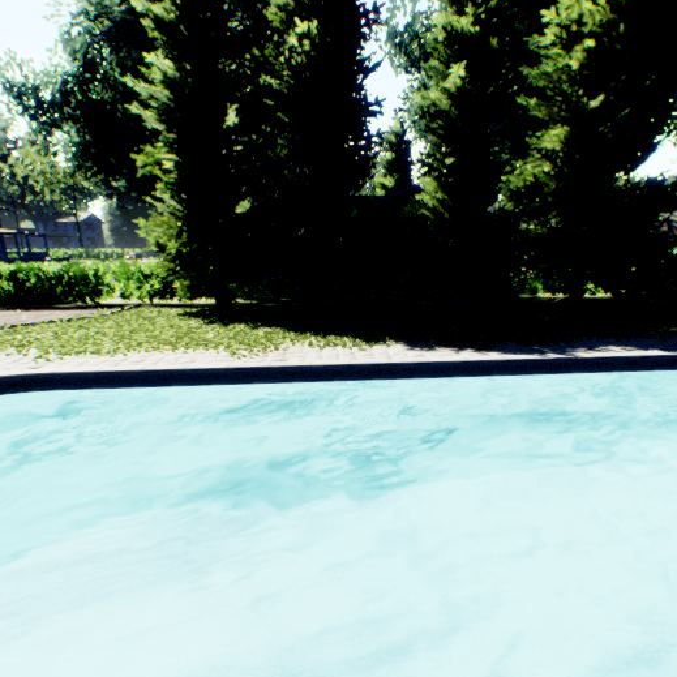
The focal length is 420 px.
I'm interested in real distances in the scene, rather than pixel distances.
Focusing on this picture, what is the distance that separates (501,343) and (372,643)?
24.3 feet

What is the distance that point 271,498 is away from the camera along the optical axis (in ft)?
28.2

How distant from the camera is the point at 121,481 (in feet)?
29.9

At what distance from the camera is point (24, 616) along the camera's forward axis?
20.4 feet

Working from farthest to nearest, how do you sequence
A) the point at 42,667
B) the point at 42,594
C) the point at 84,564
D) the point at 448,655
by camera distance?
the point at 84,564 → the point at 42,594 → the point at 42,667 → the point at 448,655

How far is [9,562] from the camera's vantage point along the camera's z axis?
24.4ft

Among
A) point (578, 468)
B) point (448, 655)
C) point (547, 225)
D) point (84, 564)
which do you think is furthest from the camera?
point (547, 225)

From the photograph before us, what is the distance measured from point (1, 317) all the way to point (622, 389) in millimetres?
19847

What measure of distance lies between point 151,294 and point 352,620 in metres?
17.5

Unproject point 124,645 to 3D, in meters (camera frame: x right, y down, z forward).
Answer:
(-2.85, 4.12, 5.54)

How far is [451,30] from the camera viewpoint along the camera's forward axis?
14.6 metres

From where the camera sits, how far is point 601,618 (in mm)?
5087

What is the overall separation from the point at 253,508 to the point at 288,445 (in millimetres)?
1441

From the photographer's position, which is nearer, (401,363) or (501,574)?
(501,574)

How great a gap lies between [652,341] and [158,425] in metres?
12.1

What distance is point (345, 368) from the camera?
8.73 metres

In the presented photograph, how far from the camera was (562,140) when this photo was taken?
52.4ft

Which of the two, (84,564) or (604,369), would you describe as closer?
(84,564)

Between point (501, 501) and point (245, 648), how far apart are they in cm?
510

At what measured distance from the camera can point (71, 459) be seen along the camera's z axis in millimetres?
8961

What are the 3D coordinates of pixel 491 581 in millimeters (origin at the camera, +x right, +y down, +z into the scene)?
(2294, 3651, 5898)

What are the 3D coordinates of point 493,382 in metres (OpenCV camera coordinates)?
(3.43, 1.01, 8.91)

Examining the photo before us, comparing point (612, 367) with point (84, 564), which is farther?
point (612, 367)
